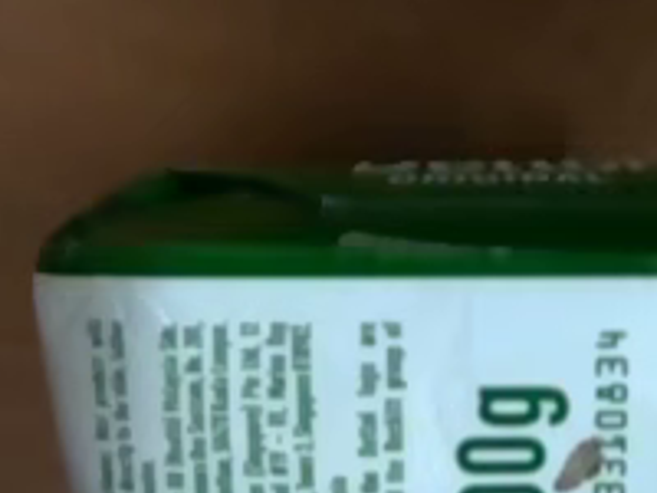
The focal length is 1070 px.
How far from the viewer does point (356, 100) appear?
0.372 feet

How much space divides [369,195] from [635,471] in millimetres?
24

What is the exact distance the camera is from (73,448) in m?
0.06

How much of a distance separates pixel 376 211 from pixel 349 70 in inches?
1.98

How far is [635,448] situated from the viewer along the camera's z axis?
0.193 ft

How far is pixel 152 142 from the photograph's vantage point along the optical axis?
120 millimetres

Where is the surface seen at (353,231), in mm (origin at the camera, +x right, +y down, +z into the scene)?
(2, -1, 61)

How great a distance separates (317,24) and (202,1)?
0.01 meters

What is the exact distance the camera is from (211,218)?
0.07 metres

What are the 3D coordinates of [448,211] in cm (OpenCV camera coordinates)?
(0.7, -0.2, 6.5)

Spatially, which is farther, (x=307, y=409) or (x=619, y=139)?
(x=619, y=139)

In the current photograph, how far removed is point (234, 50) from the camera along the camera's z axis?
0.380 ft

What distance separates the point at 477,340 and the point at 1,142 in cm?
8.1

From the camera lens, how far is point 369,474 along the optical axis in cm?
6.1

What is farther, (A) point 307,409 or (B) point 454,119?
(B) point 454,119

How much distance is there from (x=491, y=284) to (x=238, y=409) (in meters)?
0.02

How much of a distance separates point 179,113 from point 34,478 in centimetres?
4.7

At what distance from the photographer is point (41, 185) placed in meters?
0.12

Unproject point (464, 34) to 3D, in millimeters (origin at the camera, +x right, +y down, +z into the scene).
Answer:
(14, -22, 109)

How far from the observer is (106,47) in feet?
0.39

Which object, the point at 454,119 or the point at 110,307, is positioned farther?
the point at 454,119
